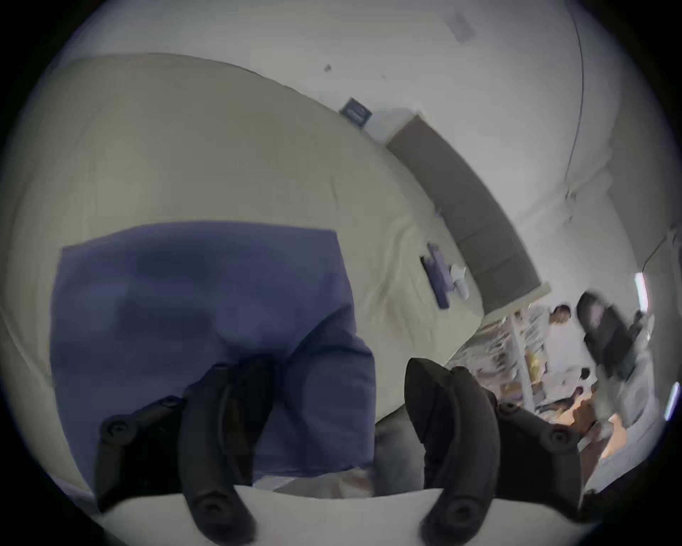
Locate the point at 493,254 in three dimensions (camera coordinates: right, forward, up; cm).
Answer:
(62.9, 67.8, 8.1)

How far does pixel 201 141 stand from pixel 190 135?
19mm

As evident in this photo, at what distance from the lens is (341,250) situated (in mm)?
275

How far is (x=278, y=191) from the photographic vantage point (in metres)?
0.23

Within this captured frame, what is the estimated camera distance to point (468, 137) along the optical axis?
1183 millimetres

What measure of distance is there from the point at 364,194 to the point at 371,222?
0.09 m

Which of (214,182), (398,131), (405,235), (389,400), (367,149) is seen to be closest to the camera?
(214,182)

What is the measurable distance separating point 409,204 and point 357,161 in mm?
235

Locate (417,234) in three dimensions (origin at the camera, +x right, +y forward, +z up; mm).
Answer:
(219, 548, 113)

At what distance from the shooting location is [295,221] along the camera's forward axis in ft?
0.77

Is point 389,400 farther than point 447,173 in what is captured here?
No

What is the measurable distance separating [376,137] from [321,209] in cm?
117.5

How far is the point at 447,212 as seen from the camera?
0.82 metres

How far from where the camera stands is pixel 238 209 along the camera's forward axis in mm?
181

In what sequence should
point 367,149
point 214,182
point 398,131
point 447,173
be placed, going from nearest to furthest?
point 214,182 → point 367,149 → point 447,173 → point 398,131

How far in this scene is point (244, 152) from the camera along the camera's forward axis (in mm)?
221

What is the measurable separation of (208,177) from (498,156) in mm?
2011

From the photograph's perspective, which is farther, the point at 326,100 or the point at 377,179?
the point at 326,100

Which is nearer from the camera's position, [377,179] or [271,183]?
[271,183]

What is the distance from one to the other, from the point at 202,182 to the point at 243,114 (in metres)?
0.22

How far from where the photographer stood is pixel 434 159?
0.87 m

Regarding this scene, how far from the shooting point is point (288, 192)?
0.815ft

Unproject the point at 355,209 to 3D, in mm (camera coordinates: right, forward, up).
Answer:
(25, 357, 119)
